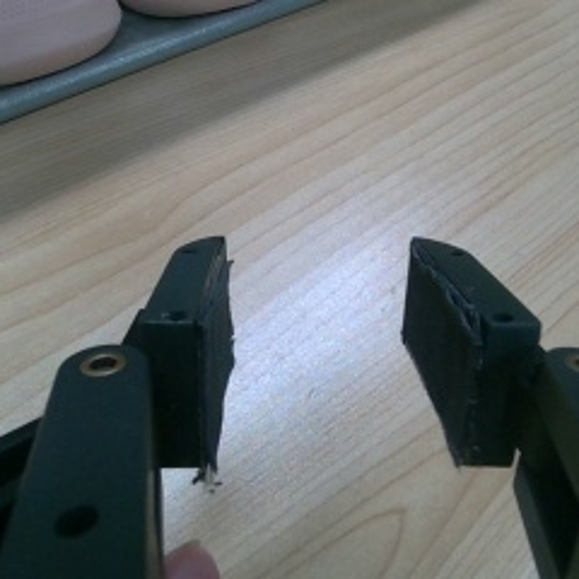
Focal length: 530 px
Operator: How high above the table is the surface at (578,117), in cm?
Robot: 0.0
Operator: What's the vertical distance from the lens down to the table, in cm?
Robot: 15.3
